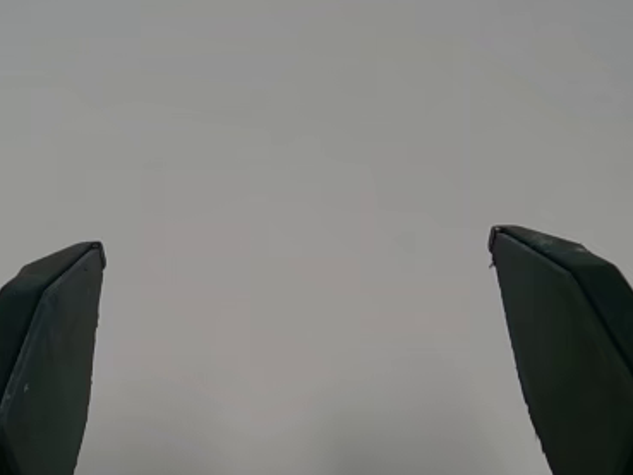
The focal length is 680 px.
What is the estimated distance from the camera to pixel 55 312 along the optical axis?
0.324 feet

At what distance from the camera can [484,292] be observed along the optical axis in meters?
0.248

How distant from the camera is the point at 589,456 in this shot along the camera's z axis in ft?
0.301

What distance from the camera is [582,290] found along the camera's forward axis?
0.323 feet

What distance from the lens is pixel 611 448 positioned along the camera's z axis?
0.087m

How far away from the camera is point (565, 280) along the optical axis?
10.2cm

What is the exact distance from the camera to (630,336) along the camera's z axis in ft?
0.298

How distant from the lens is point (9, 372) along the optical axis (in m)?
0.082
